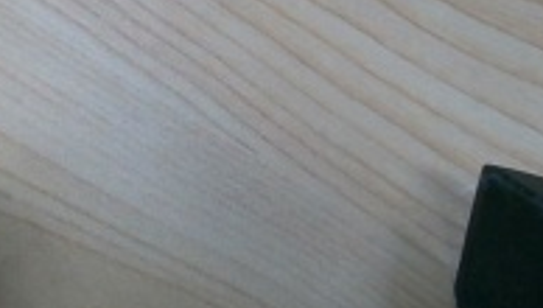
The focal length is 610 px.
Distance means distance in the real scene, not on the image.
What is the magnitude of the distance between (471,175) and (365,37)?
0.034 meters

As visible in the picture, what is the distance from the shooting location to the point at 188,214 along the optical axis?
0.105 meters

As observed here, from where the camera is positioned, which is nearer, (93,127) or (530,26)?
(93,127)

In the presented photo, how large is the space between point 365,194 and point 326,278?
0.058 ft

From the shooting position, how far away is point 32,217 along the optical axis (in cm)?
10.0

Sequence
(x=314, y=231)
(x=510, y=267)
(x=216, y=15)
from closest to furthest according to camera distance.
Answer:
1. (x=510, y=267)
2. (x=314, y=231)
3. (x=216, y=15)

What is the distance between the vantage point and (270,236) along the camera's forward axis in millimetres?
106

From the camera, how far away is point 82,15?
0.402 feet

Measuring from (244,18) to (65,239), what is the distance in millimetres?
60

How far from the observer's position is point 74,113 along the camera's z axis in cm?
11.1

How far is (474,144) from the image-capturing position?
122mm

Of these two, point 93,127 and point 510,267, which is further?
point 93,127

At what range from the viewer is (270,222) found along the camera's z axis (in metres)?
0.107

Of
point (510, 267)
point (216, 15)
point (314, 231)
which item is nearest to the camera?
point (510, 267)

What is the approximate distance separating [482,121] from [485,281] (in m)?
0.043

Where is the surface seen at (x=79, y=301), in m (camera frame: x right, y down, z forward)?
(-0.031, 0.024, 0.094)

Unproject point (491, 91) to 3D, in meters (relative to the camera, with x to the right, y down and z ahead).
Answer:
(0.041, -0.012, 0.129)

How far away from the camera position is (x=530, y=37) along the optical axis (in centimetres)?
13.7

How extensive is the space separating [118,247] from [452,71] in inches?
2.94

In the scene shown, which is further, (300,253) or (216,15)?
(216,15)

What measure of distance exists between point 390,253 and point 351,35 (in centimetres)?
4.7

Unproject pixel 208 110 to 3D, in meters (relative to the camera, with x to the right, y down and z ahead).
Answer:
(-0.012, -0.008, 0.116)

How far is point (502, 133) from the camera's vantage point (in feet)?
0.408
